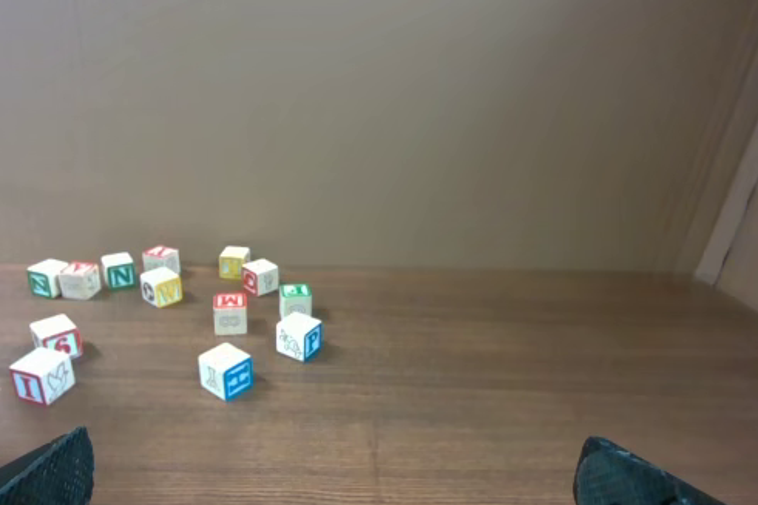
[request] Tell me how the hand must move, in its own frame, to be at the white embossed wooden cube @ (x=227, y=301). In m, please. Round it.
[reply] Left: 0.11 metres, then down: 0.15 metres, then forward: 0.36 metres.
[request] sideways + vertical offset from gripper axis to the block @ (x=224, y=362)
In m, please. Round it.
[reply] Left: 0.09 metres, then down: 0.15 metres.
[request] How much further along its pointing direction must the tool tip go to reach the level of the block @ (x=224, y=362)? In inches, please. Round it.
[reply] Roughly 10 inches.
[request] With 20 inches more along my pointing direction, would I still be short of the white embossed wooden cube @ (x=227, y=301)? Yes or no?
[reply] No.
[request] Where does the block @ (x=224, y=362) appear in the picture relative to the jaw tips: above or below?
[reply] Above.
